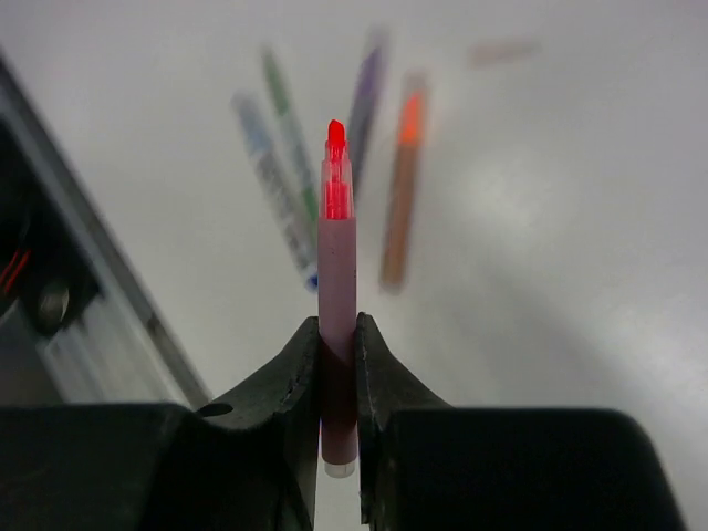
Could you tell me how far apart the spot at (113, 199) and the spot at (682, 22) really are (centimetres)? 34.7
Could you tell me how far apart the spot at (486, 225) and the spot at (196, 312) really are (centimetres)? 18.7
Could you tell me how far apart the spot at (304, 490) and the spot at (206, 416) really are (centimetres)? 3.0
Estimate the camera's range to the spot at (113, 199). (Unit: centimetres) 31.4
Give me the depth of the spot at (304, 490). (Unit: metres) 0.087
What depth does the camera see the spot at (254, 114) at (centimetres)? 27.0
